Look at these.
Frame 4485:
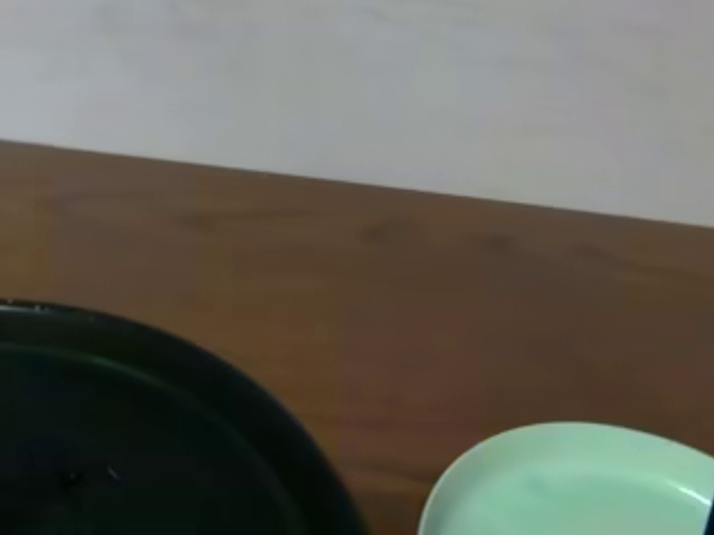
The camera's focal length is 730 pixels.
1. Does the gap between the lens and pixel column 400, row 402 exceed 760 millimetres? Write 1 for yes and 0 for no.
0
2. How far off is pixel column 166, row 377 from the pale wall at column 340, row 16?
From the pale wall at column 340, row 16 to pixel column 166, row 377 it is 318 millimetres.
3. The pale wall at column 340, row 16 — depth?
The estimated depth of the pale wall at column 340, row 16 from the camera is 548 millimetres.
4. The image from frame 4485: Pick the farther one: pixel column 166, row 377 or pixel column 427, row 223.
Measured from the camera, the farther of pixel column 166, row 377 and pixel column 427, row 223 is pixel column 427, row 223.
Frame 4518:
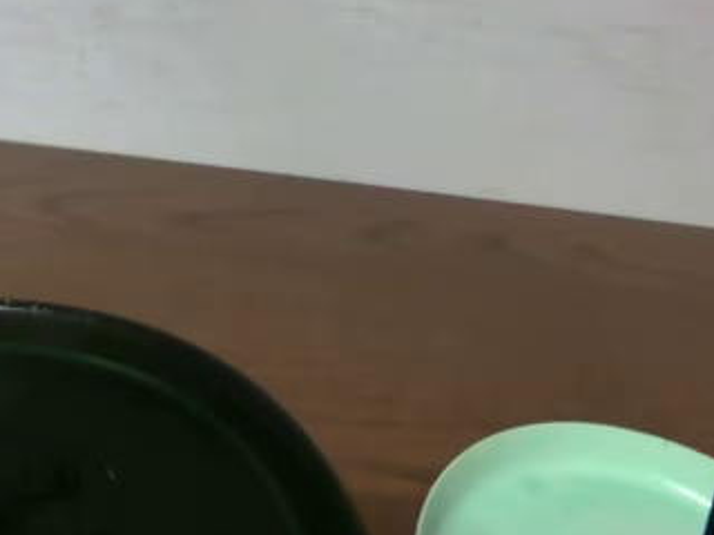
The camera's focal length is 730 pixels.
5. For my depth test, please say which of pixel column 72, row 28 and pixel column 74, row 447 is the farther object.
Between pixel column 74, row 447 and pixel column 72, row 28, the one that lies farther from the camera is pixel column 72, row 28.
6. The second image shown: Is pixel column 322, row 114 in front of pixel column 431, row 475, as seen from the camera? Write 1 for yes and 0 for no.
0
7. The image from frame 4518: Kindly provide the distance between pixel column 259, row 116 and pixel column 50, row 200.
Pixel column 259, row 116 and pixel column 50, row 200 sit about 175 millimetres from each other.
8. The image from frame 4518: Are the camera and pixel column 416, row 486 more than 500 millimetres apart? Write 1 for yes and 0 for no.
0
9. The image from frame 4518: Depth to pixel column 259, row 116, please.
The picture puts pixel column 259, row 116 at a depth of 588 millimetres.
